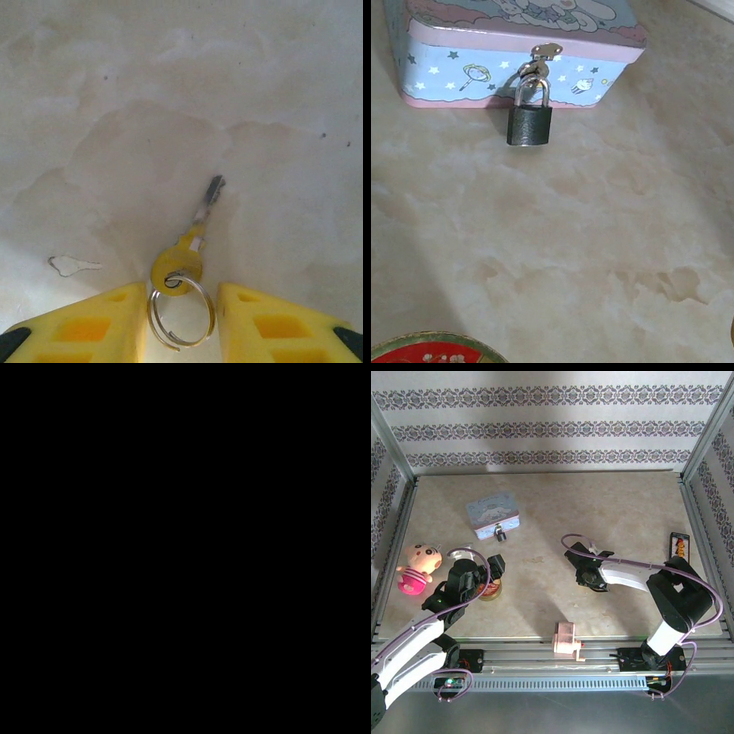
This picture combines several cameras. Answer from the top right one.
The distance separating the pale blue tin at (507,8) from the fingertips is 19.9 cm.
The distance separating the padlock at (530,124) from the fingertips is 18.6 cm.
